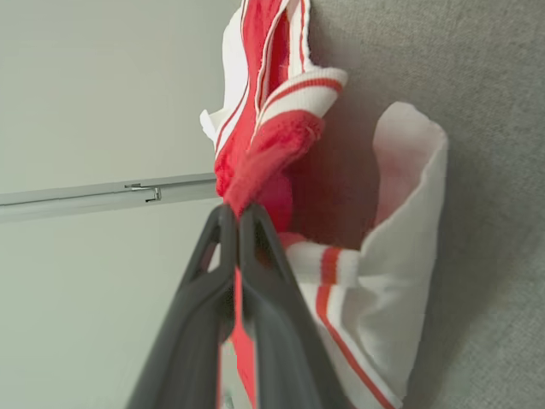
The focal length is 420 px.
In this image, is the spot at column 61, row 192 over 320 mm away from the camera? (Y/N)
Y
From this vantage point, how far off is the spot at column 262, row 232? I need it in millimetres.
94 mm
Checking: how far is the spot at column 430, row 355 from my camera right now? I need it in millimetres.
207 mm
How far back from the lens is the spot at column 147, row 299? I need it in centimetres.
94.6 cm
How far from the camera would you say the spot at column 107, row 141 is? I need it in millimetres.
717 mm
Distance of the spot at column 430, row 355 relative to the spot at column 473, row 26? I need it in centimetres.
14.2 cm
